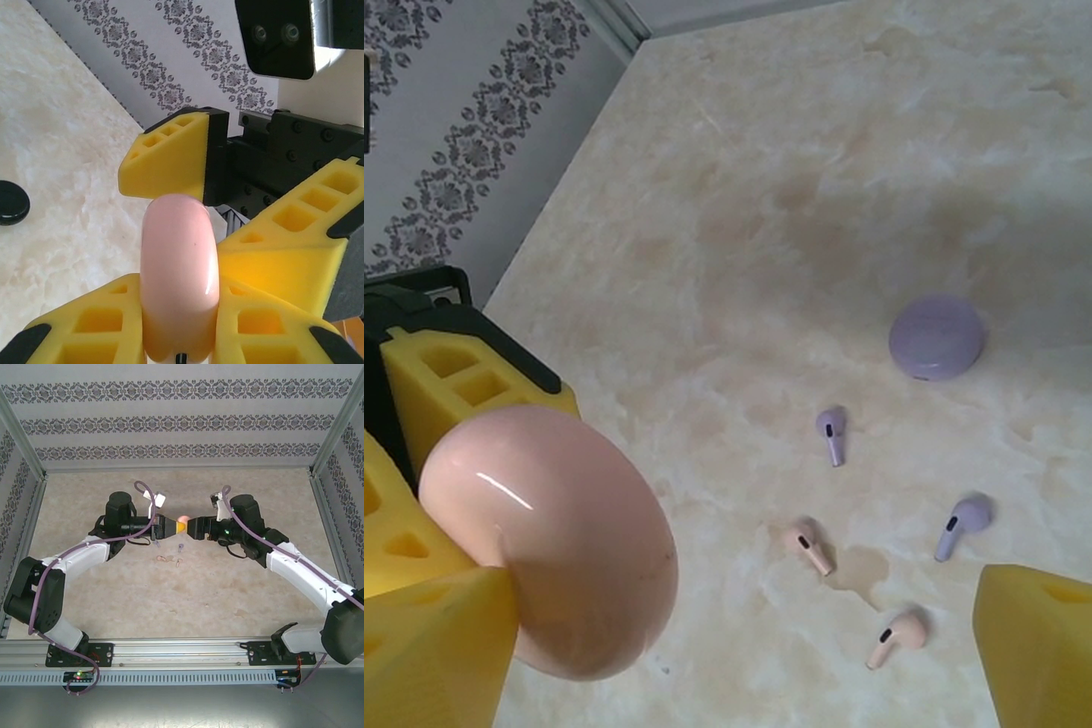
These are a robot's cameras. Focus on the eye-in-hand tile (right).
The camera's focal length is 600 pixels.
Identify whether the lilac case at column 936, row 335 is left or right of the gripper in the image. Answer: Right, I think.
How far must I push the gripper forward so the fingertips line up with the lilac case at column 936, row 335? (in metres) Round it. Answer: The lilac case at column 936, row 335 is 0.22 metres ahead.
